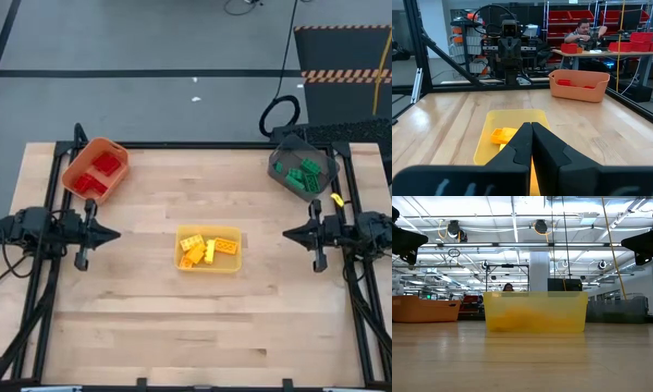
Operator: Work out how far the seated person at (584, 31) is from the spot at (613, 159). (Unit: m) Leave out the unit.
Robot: 2.60
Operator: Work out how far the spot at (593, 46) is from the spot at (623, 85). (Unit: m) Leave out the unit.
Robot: 0.89
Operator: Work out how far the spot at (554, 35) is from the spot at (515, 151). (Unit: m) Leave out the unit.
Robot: 4.45
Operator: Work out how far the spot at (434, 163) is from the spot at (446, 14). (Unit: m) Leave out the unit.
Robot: 4.58
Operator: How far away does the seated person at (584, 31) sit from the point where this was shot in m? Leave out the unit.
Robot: 2.59
